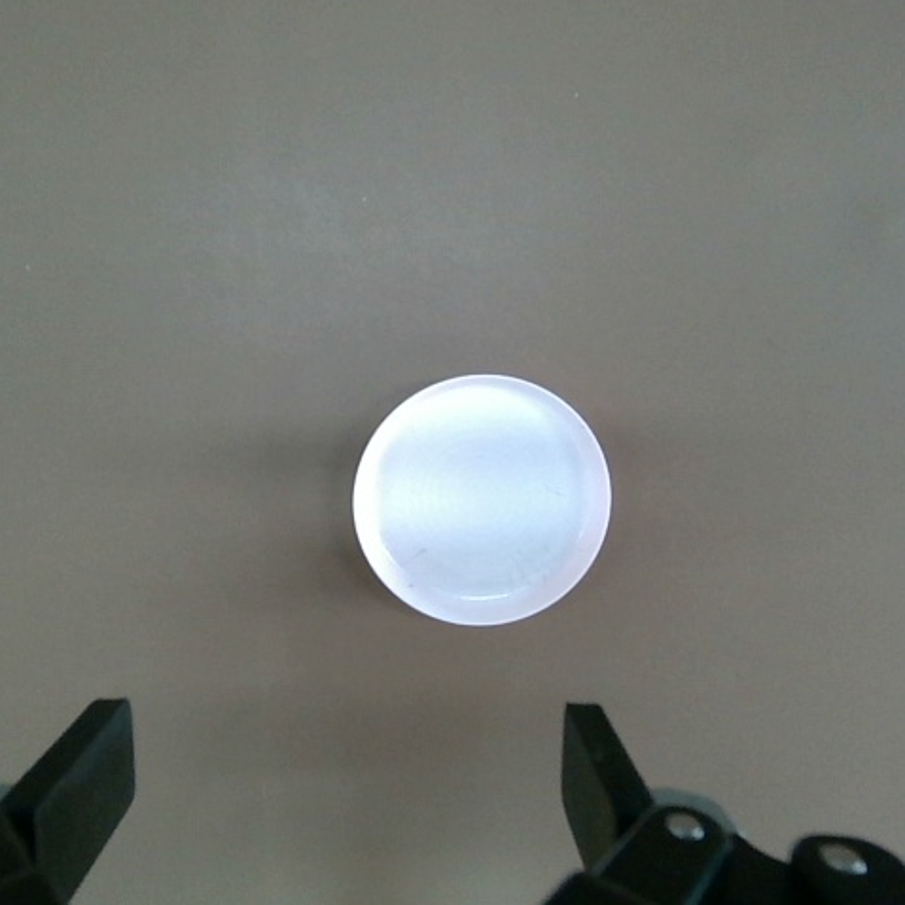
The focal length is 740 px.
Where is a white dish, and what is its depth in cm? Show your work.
Position in the image: (481, 487)
Opposite edges: (353, 499), (610, 499)
Size in pixels = 610 − 353 = 257 px
Real size ≈ 18.5 cm
Distance from the camera = focal length × real size / size in pixels = 740 × 18.5 / 257 = 53.3 cm
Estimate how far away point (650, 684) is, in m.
0.573
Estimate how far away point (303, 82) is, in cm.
49.6
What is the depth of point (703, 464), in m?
0.543
